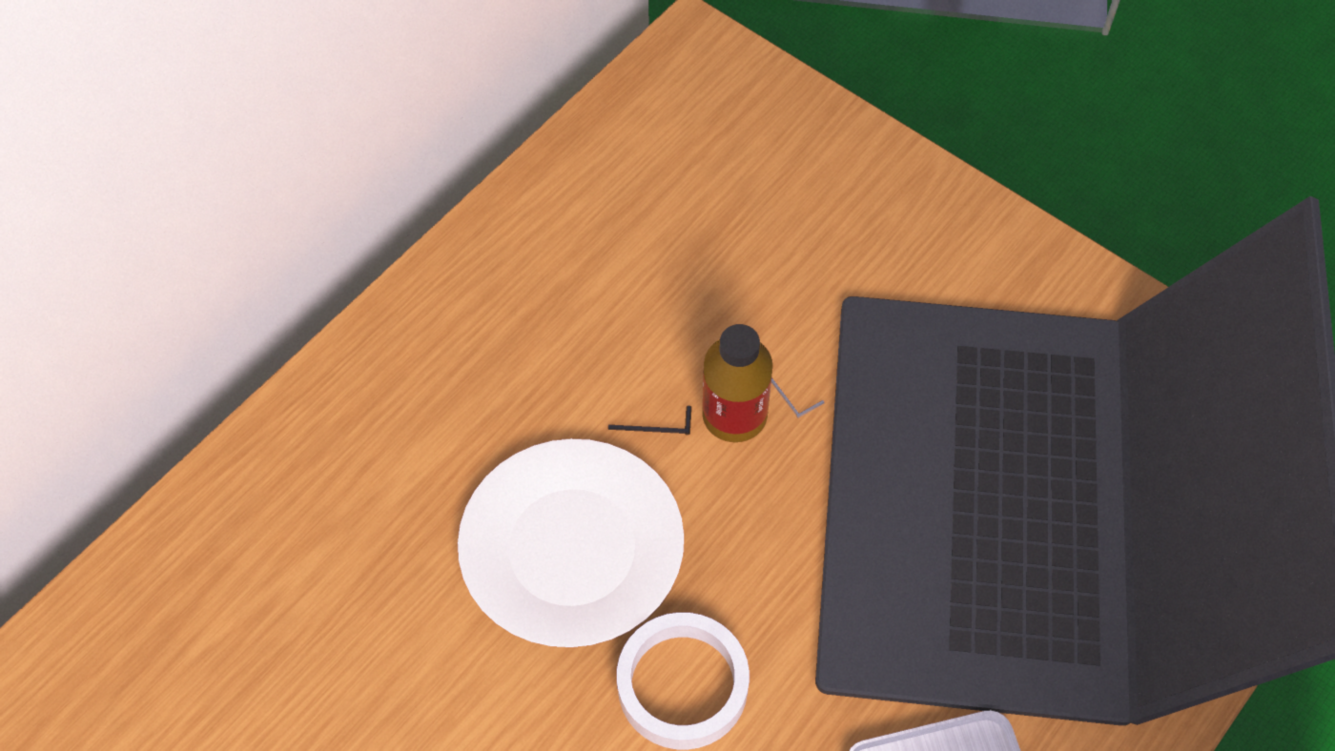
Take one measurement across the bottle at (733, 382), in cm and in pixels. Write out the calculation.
Actual span ≈ 5.2 cm
Edge pixels: (702, 381), (770, 385)
Apparent span = √((770 − 702)² + (385 − 381)²) = 68 px
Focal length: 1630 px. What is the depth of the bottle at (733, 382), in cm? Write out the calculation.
Distance from the camera = focal length × actual span / apparent span = 1630 × 5.2 / 68 = 124.6 cm
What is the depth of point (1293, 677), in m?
2.107
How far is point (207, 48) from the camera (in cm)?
113.3
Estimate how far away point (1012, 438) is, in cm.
129.2
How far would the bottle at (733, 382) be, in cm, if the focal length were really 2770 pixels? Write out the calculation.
Distance from the camera = focal length × actual span / apparent span = 2770 × 5.2 / 68 = 211.8 cm
